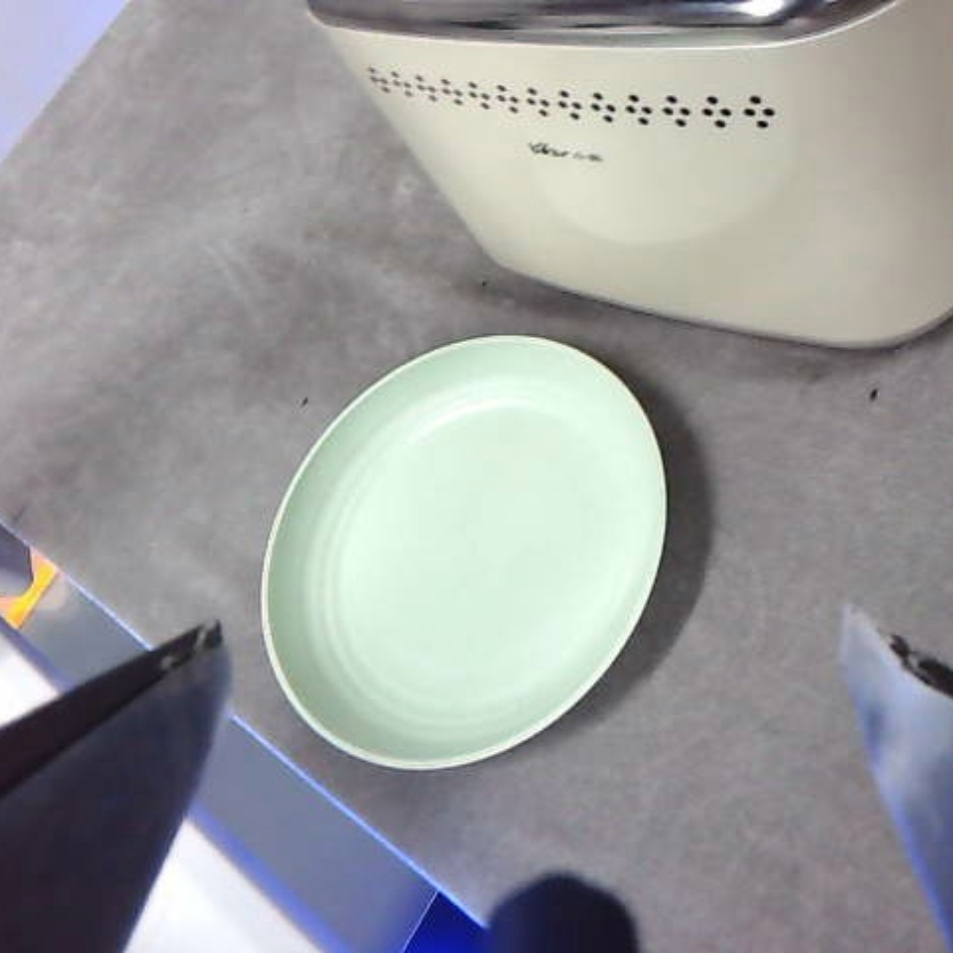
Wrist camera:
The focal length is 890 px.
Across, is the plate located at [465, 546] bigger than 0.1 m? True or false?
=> True.
